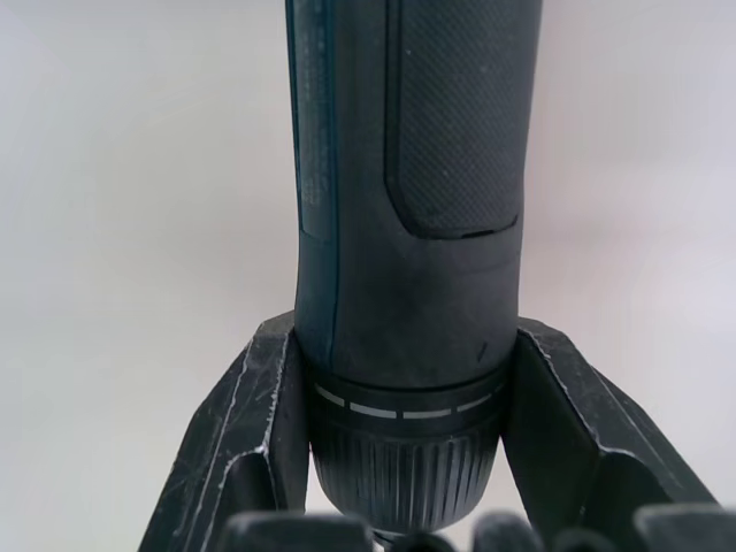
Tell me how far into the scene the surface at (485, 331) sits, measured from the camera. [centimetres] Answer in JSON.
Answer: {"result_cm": 7.0}
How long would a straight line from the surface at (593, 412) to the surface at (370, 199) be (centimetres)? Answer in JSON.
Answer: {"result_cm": 4.3}
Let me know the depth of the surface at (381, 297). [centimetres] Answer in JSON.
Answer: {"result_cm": 6.6}
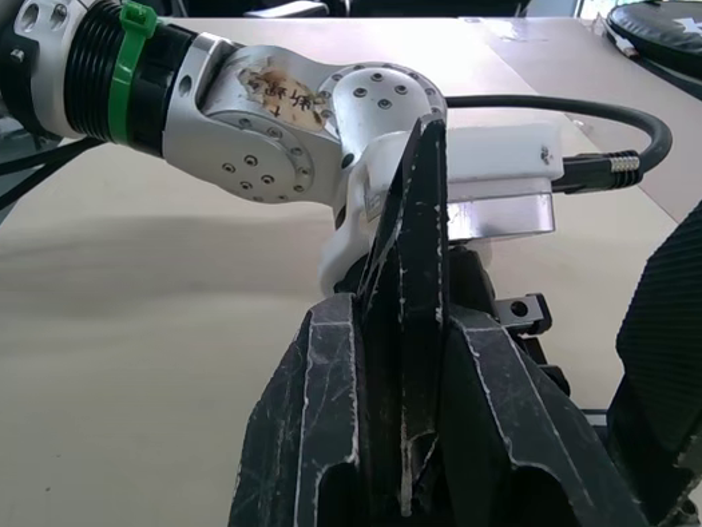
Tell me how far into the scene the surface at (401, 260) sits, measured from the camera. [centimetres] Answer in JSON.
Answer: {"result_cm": 7.8}
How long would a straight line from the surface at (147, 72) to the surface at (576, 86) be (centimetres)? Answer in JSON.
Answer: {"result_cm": 41.4}
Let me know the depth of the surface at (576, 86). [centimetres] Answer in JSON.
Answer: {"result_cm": 48.8}
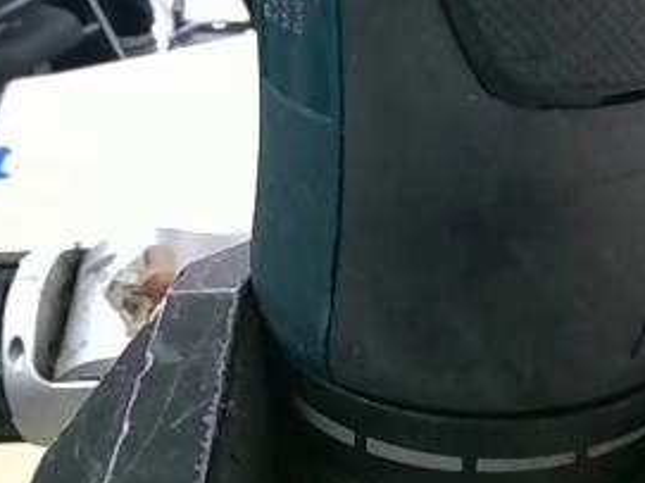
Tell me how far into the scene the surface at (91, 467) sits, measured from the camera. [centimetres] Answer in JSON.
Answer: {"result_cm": 6.5}
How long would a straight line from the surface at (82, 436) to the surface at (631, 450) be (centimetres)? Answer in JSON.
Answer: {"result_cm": 4.2}
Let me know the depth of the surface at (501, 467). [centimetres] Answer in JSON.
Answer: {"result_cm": 7.2}
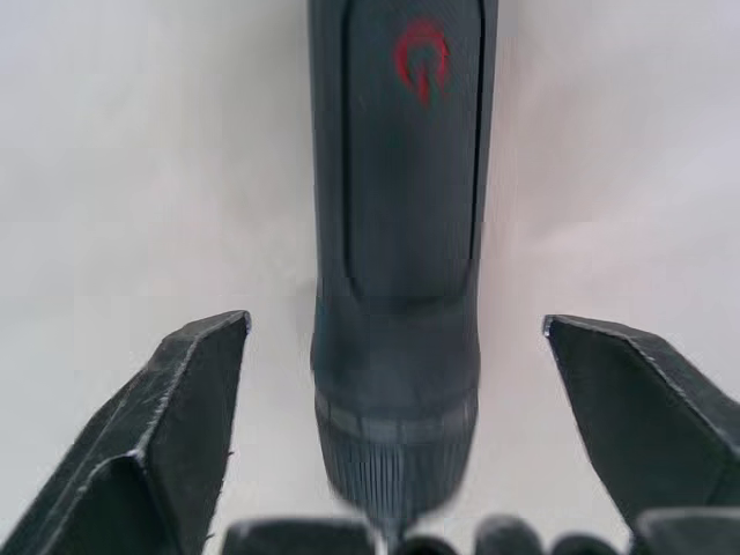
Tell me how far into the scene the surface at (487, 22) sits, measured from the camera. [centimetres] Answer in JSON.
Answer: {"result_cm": 7.9}
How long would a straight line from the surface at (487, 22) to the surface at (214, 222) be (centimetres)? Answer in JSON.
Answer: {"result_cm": 7.5}
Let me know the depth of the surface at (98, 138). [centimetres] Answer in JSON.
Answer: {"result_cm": 10.7}
